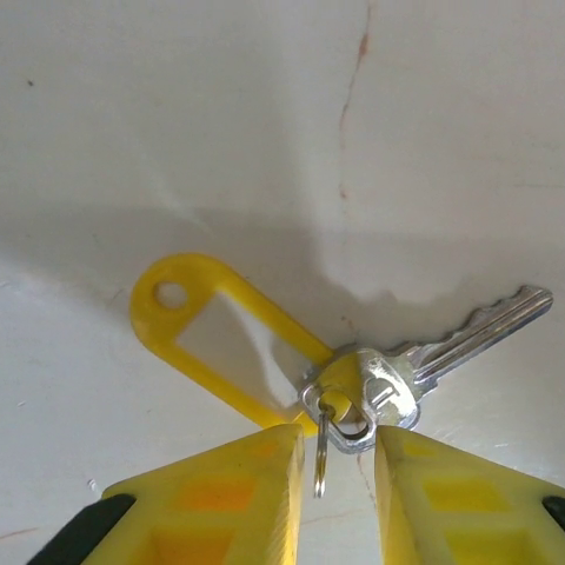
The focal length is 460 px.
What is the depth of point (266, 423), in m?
0.098
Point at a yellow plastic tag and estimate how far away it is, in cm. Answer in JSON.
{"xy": [203, 277], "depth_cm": 8.4}
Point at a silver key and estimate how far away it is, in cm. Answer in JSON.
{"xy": [404, 373], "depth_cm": 9.2}
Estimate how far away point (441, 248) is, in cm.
8.6
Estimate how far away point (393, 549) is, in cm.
7.2
